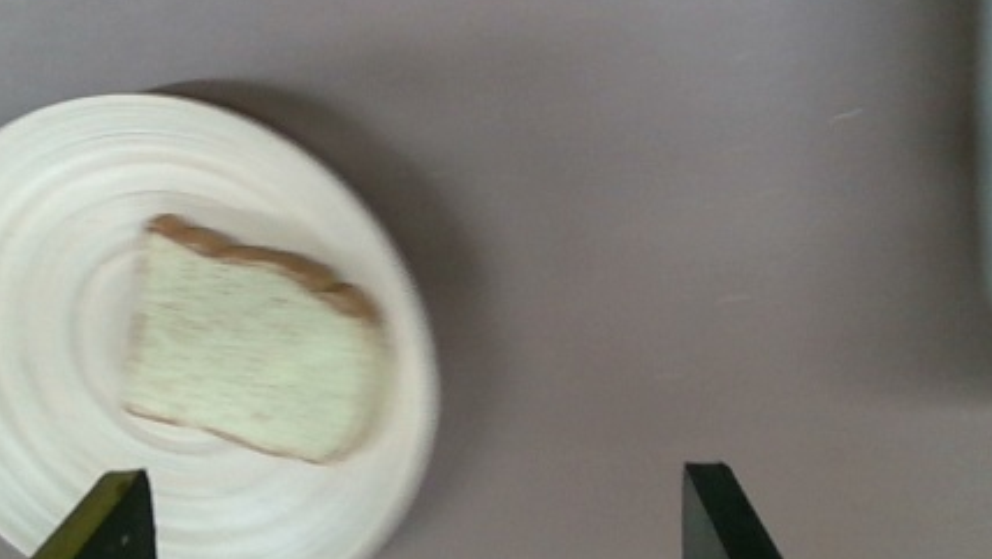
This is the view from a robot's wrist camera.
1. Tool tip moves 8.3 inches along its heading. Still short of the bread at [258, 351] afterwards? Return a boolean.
True
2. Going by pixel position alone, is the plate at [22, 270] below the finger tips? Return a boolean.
False.
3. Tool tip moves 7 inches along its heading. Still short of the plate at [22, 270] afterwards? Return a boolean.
True
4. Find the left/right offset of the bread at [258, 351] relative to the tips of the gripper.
0.105 metres left.
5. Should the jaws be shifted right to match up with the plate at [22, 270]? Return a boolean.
False
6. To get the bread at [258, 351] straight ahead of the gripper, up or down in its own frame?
Down.
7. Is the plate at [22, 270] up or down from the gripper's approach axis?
Down.
